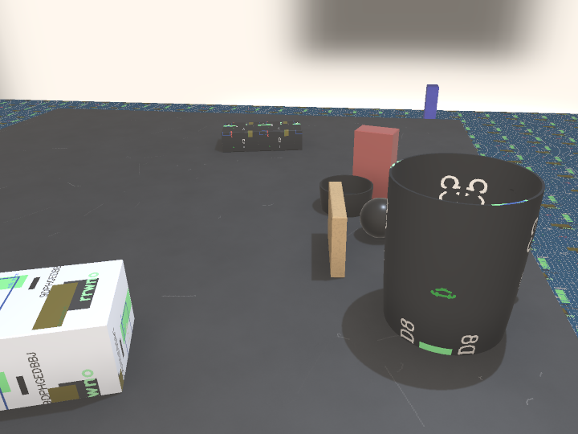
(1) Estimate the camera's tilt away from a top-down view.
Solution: 64 degrees
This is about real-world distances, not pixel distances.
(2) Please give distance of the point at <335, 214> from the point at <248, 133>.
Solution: 0.37 m
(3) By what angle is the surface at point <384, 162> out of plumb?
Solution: 0 degrees
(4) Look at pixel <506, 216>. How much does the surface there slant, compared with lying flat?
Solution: 90 degrees
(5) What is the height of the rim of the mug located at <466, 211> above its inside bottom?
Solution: 0.11 m
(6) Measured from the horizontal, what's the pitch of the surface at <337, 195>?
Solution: 0 degrees
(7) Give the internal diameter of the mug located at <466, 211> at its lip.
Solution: 0.09 m
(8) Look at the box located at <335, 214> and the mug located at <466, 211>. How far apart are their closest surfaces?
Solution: 0.04 m
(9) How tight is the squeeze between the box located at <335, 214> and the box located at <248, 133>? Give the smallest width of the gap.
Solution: 0.28 m
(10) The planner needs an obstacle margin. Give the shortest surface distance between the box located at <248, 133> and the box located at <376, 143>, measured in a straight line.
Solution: 0.17 m
